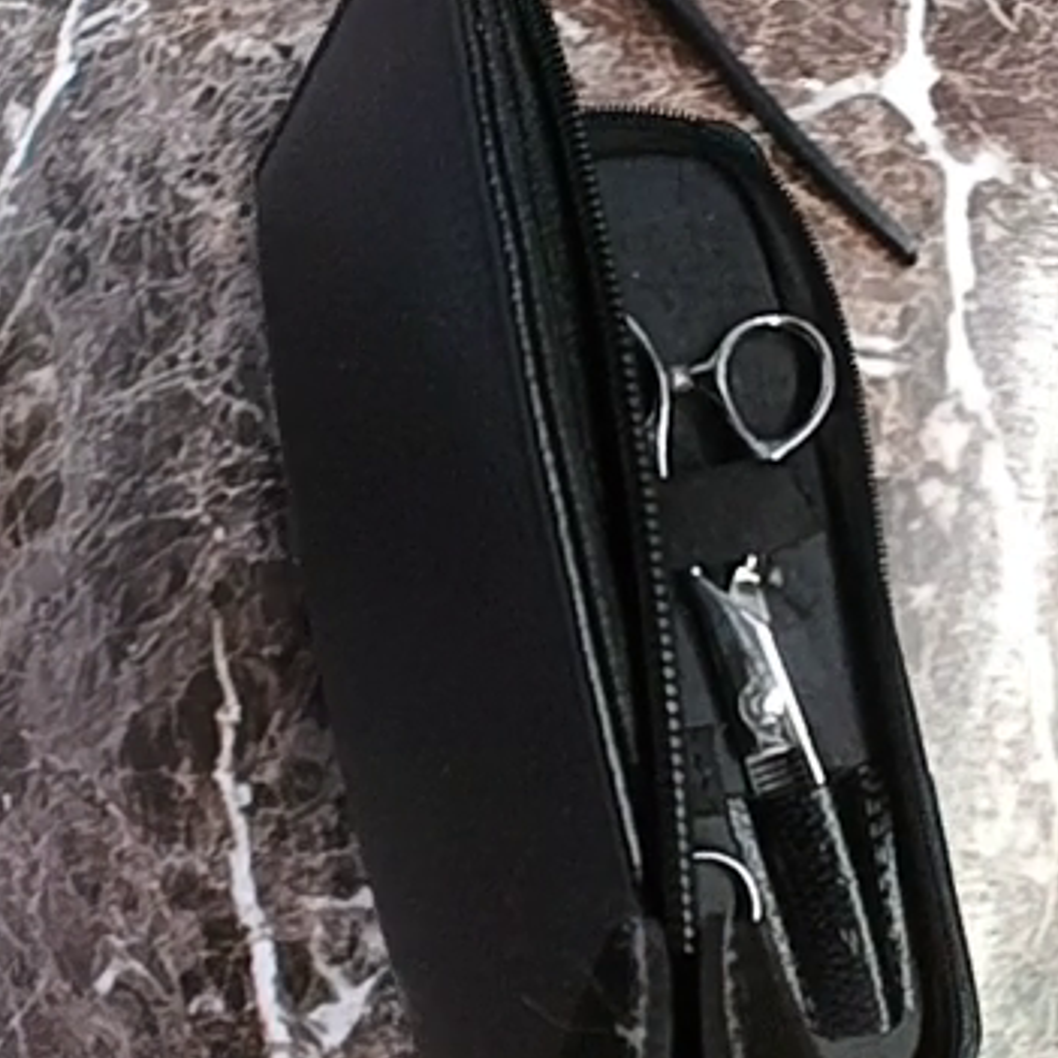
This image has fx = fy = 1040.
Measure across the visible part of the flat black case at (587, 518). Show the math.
True size: about 11.2 cm
Opposite edges: (304, 573), (869, 465)
Apparent size = sqrt((869 - 304)^2 + (573 - 465)^2) = 575 px
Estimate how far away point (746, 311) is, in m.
0.21
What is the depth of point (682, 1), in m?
0.23
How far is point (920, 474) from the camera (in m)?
0.21
